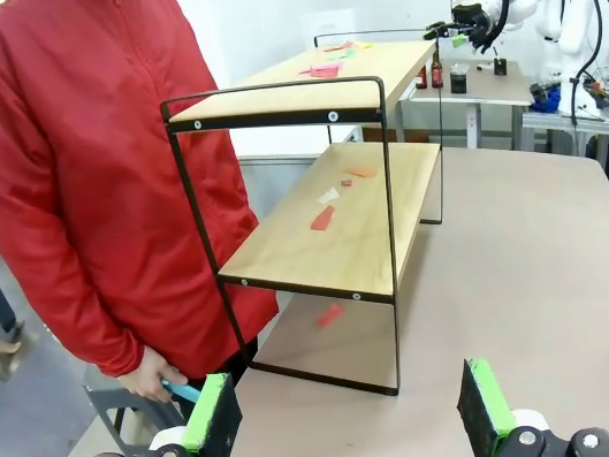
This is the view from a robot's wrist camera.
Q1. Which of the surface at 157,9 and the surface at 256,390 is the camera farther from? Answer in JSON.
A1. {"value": "surface at 157,9"}

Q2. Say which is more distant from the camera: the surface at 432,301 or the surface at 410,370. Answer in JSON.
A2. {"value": "surface at 432,301"}

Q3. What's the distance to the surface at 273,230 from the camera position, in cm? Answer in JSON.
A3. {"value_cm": 52}

